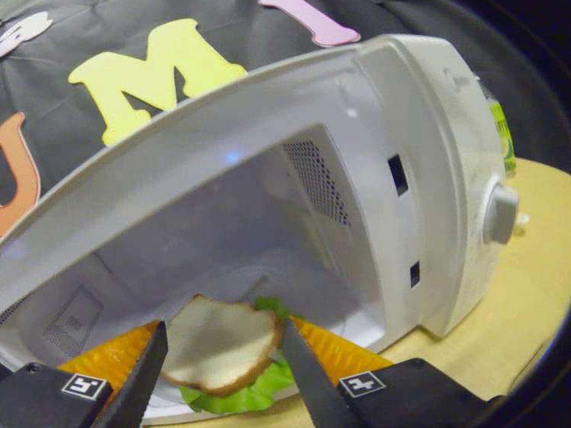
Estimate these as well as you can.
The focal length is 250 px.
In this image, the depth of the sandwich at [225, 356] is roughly 0.175 metres.
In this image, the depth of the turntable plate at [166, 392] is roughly 0.157 metres.
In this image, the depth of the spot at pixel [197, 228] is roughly 0.369 metres.
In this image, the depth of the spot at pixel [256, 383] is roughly 0.155 metres.
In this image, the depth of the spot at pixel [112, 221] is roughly 0.078 metres.
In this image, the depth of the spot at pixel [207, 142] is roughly 0.083 metres.
